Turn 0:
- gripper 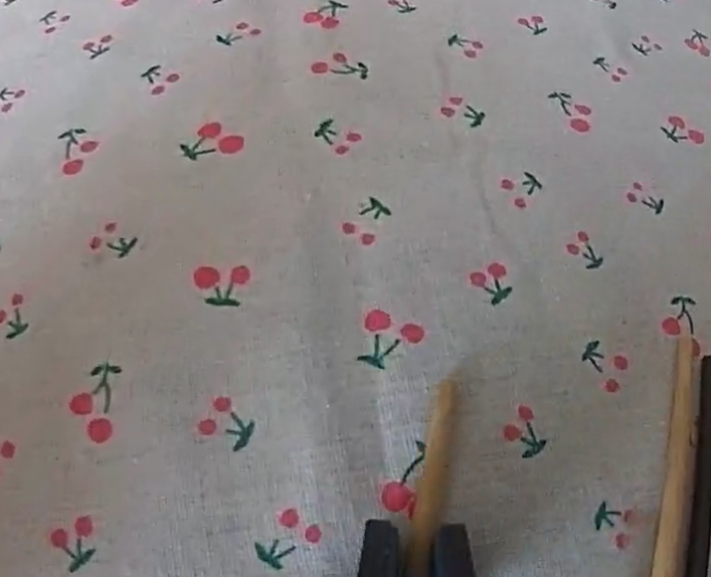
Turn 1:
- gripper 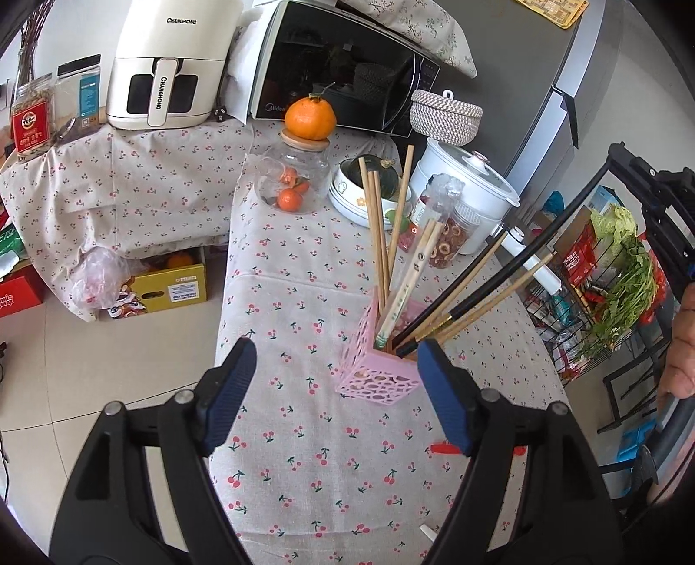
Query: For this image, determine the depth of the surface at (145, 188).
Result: Approx. 39.2 centimetres.
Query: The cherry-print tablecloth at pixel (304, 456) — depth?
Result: Approx. 20.7 centimetres.
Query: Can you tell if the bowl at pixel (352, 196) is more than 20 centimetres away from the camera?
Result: Yes.
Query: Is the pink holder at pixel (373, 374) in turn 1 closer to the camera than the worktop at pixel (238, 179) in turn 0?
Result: No.
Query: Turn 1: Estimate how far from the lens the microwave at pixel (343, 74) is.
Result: Approx. 43.4 centimetres.
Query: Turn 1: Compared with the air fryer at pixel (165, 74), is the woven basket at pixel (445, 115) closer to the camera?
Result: No.
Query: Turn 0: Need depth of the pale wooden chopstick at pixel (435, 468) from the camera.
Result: Approx. 12.8 centimetres.
